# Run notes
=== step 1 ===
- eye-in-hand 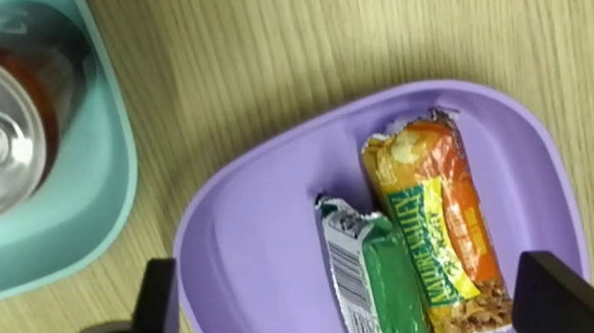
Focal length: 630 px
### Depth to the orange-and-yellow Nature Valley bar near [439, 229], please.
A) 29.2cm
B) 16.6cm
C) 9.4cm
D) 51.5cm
A

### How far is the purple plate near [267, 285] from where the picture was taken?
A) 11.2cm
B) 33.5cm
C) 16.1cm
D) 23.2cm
B

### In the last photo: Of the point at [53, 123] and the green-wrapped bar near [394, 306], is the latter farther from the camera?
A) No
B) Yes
B

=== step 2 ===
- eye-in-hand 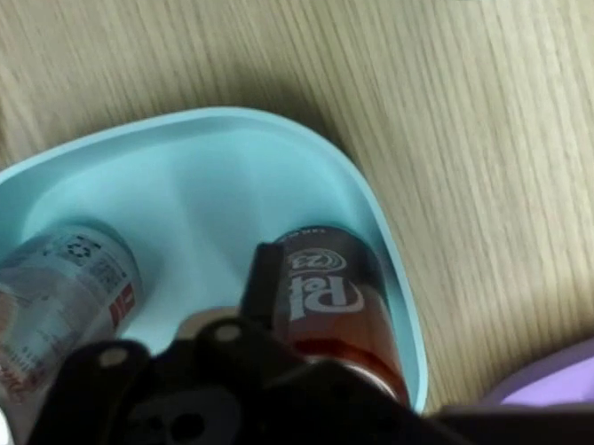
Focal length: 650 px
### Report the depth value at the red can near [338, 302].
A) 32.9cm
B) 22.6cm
B

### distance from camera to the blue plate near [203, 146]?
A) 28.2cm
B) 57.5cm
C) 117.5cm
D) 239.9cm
A

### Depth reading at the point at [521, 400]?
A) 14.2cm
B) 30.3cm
B

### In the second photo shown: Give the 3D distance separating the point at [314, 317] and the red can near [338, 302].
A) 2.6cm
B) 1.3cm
B

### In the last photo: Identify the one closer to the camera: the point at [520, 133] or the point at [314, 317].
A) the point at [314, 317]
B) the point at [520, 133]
A

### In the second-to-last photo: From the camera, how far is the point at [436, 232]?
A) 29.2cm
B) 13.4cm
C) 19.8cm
A

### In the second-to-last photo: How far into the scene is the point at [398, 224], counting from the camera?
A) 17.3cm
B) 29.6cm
B

